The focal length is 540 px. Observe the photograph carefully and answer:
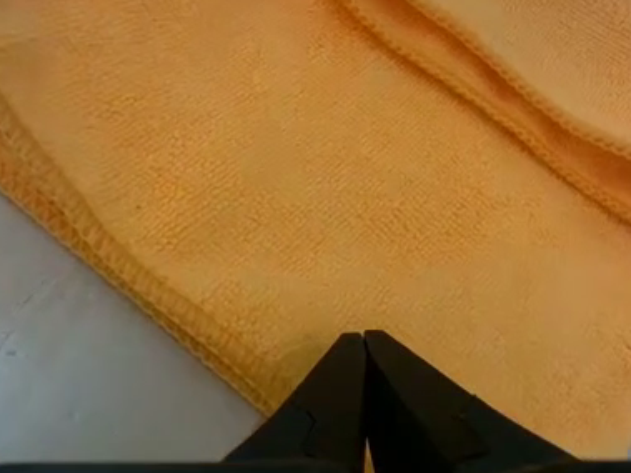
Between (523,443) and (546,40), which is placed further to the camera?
(546,40)

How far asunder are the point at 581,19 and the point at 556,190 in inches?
2.26

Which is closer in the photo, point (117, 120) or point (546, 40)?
point (117, 120)

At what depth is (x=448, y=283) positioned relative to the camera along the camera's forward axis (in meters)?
0.14

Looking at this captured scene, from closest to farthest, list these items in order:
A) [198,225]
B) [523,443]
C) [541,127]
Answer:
[523,443]
[198,225]
[541,127]

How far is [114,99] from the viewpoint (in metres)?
0.13

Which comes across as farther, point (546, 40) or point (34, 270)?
point (546, 40)

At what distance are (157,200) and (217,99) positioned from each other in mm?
36

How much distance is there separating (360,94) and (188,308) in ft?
0.28

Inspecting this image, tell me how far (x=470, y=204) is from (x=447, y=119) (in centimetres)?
2.9

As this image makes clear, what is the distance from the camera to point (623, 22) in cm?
17.9

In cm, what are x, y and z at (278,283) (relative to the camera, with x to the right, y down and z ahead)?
(-0.9, 1.1, 12.9)

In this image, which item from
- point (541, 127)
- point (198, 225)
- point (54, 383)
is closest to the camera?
point (54, 383)

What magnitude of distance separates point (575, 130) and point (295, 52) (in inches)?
3.43

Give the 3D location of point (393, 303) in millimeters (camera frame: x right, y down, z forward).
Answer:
(20, 17, 138)

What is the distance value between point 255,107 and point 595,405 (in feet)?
0.40

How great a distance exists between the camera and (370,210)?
0.484ft

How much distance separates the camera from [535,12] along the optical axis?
0.577ft

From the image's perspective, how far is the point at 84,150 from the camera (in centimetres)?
12.5

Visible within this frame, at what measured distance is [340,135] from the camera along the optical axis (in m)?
0.16

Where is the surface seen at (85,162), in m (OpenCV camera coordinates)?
(-0.053, -0.017, 0.124)

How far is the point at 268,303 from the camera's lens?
0.408 ft

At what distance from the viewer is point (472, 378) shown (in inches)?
5.29
